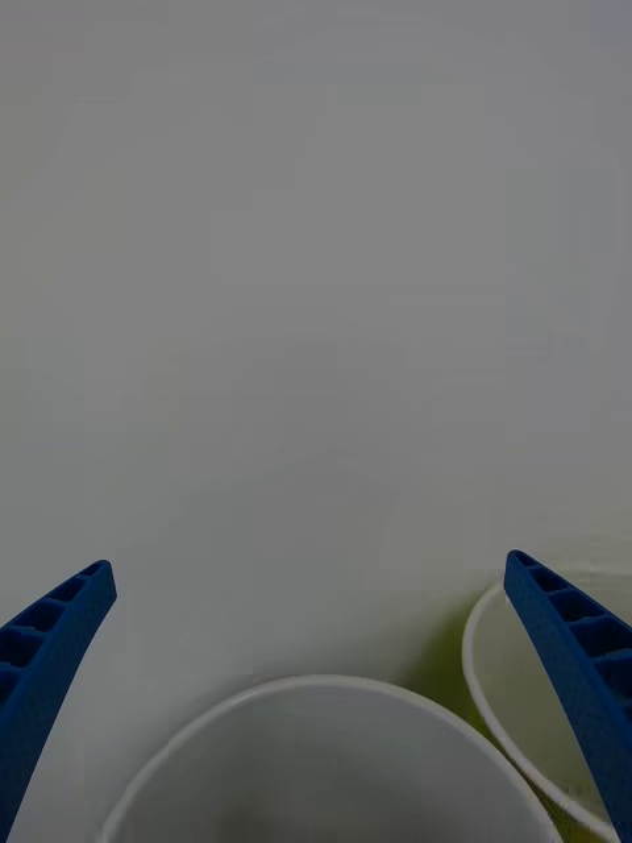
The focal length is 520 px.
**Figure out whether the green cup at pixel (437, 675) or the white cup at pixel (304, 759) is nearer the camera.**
The white cup.

